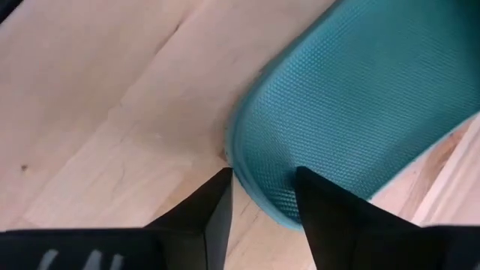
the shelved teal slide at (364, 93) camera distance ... 11.9cm
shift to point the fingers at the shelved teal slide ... right: 4.9cm / up: 3.4cm
